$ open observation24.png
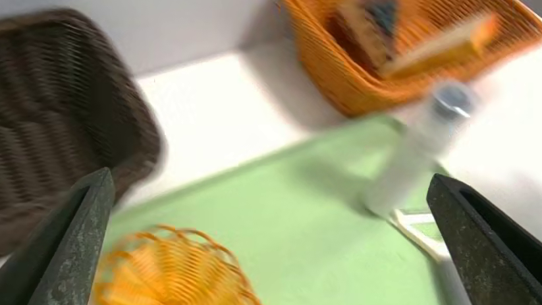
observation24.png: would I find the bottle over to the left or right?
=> right
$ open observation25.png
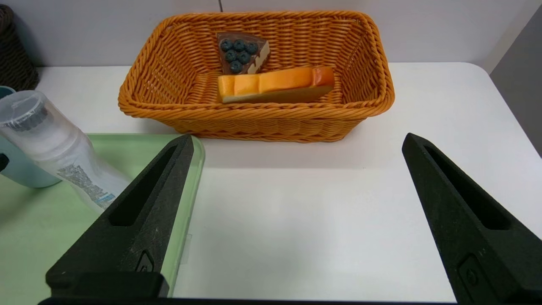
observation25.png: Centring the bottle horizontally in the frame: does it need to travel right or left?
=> right
